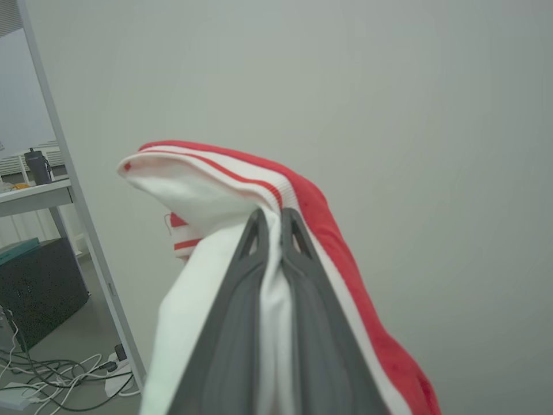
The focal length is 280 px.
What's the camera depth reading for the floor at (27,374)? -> 48.5 inches
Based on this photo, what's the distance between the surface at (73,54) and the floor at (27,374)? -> 56.9 inches
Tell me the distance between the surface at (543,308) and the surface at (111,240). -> 33.9 inches
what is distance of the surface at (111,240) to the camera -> 26.1 inches
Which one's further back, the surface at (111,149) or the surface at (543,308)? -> the surface at (111,149)
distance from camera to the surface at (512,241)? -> 17.0 inches
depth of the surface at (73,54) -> 21.6 inches
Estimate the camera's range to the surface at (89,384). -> 43.9 inches
